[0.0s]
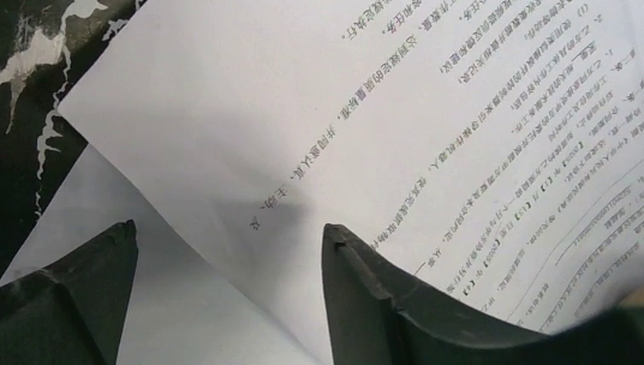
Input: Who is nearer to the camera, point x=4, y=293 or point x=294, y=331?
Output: Point x=4, y=293
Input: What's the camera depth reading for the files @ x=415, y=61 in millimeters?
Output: About 184mm
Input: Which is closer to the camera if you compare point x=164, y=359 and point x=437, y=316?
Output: Point x=437, y=316
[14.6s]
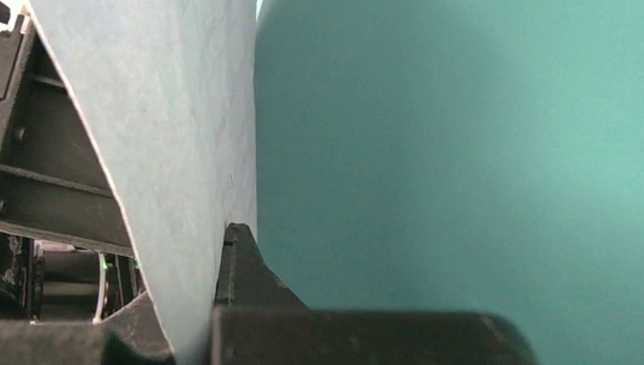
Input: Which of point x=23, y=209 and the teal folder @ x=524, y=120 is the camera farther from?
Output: Point x=23, y=209
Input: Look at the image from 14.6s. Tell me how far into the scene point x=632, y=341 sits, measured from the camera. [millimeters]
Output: About 100mm
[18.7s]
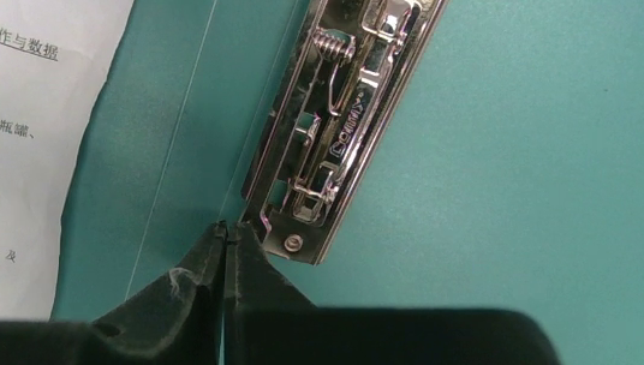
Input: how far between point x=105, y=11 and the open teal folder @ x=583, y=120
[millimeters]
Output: About 135mm
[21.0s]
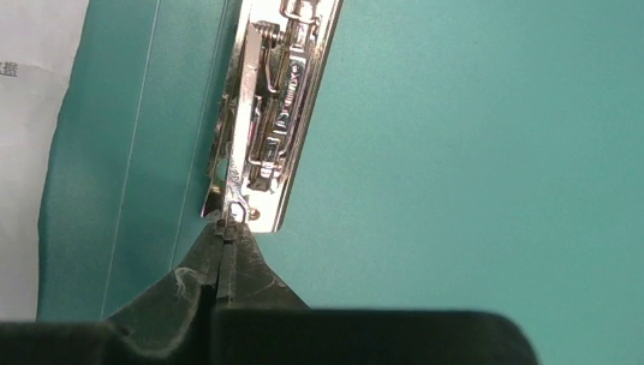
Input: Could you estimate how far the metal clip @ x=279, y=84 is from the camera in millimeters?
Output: About 161mm
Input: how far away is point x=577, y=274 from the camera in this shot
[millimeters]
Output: About 235mm
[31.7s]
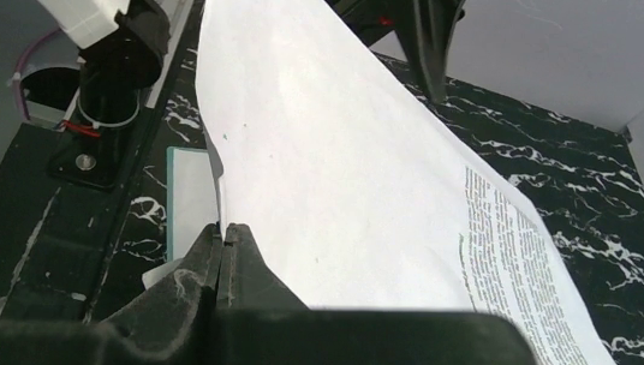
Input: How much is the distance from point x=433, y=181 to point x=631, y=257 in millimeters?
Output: About 608mm
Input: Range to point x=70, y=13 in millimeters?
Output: About 416mm
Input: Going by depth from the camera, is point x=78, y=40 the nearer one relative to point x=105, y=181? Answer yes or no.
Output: Yes
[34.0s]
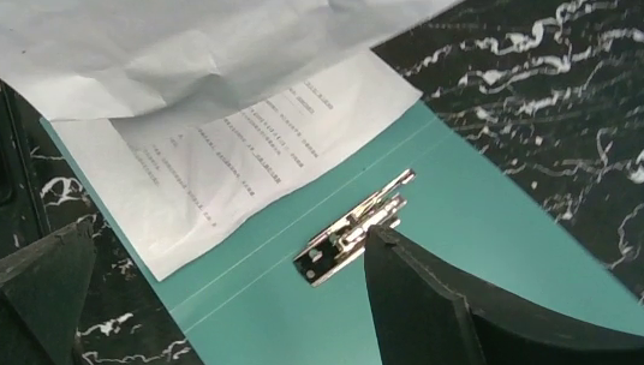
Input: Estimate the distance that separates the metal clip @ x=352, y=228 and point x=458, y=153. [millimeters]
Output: About 129mm
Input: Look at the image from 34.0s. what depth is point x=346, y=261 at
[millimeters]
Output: About 441mm
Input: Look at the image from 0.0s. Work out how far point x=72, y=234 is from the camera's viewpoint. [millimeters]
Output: About 138mm
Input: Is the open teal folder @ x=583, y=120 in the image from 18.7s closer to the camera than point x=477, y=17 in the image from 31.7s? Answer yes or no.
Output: Yes
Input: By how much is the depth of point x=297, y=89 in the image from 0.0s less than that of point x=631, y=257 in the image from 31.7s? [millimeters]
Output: 578mm
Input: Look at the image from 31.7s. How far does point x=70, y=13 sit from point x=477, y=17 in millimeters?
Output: About 593mm
